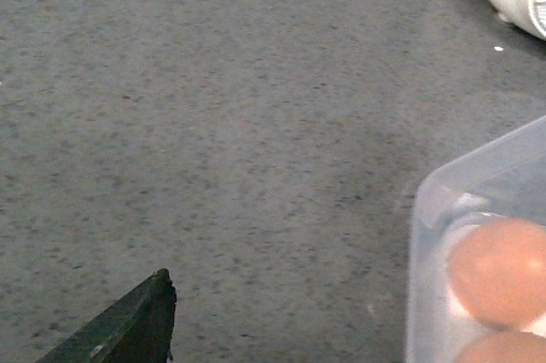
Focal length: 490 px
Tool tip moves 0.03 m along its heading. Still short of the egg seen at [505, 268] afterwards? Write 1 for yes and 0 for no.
1
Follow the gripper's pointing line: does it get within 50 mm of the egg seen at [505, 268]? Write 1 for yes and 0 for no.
0
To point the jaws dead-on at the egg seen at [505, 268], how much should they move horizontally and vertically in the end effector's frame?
0.055 m to the right / 0.045 m down
